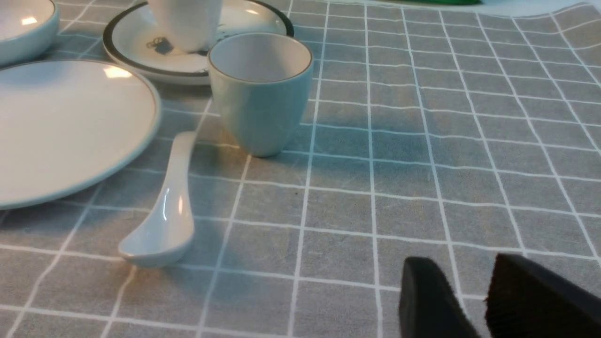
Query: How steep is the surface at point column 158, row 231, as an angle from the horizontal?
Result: around 11 degrees
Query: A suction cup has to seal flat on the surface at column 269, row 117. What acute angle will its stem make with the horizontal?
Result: around 10 degrees
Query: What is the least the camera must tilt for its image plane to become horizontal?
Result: around 48 degrees
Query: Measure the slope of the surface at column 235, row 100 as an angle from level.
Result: around 81 degrees
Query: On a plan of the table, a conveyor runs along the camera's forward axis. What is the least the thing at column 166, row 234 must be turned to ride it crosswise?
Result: around 85 degrees
